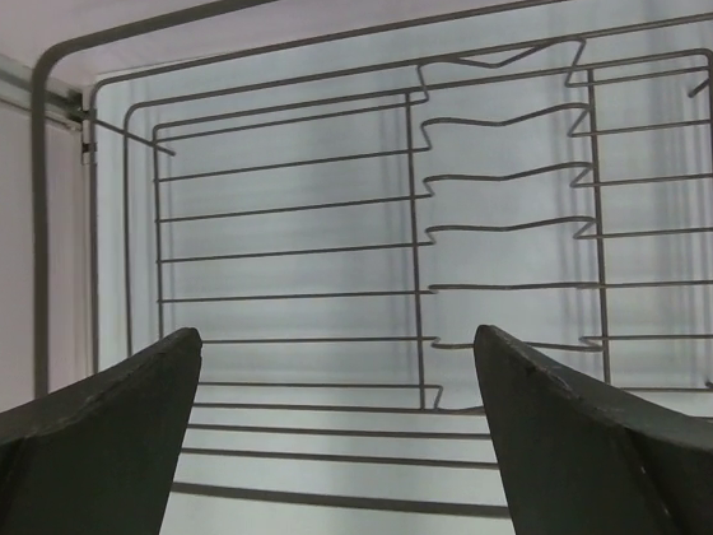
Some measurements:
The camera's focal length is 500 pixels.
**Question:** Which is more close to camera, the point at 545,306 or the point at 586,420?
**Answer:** the point at 586,420

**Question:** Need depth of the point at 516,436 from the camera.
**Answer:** 4.5 inches

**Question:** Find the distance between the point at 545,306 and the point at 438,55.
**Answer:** 7.1 inches

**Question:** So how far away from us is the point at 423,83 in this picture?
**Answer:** 13.4 inches

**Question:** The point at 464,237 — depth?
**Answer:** 13.0 inches

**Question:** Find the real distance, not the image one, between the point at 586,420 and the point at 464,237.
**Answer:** 10.1 inches

